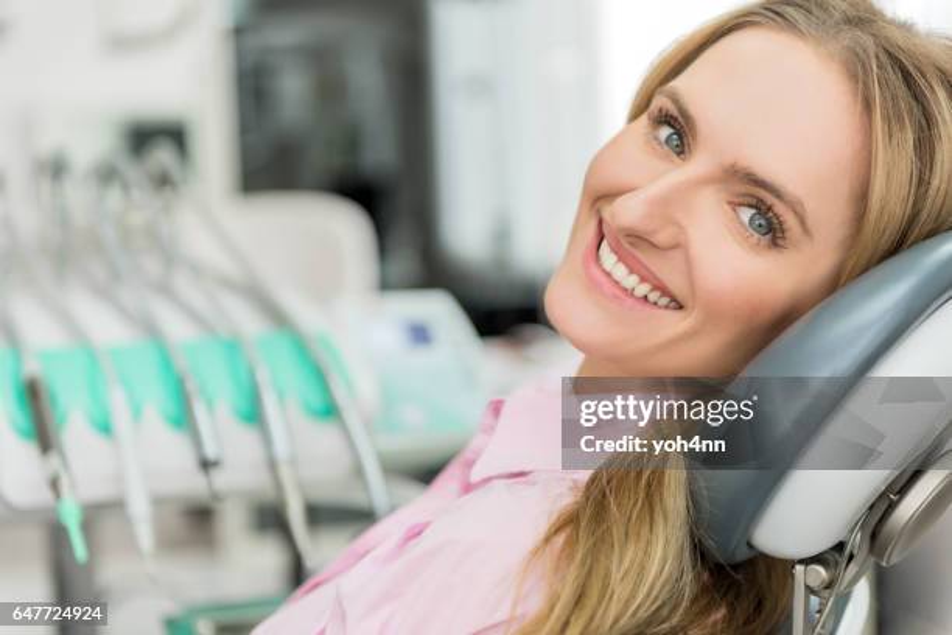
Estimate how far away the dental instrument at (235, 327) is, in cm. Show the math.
Opposite edges: (142, 162), (311, 545)
Actual size ≈ 31.3 cm
Apparent size = √((311 − 142)² + (545 − 162)²) = 419 px
Focal length ≈ 1160 px
Distance = focal length × actual size / apparent size = 1160 × 31.3 / 419 = 86.7 cm
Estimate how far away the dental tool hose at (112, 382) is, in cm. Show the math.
Opposite edges: (48, 167), (155, 549)
Actual size ≈ 28.7 cm
Apparent size = √((155 − 48)² + (549 − 167)²) = 397 px
Distance = focal length × actual size / apparent size = 1160 × 28.7 / 397 = 83.9 cm
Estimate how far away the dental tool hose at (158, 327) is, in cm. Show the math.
Opposite edges: (111, 167), (217, 499)
Actual size ≈ 25.3 cm
Apparent size = √((217 − 111)² + (499 − 167)²) = 349 px
Distance = focal length × actual size / apparent size = 1160 × 25.3 / 349 = 84.1 cm
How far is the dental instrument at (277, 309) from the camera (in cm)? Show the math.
Opposite edges: (164, 143), (391, 501)
Actual size ≈ 33.7 cm
Apparent size = √((391 − 164)² + (501 − 143)²) = 424 px
Distance = focal length × actual size / apparent size = 1160 × 33.7 / 424 = 92.2 cm
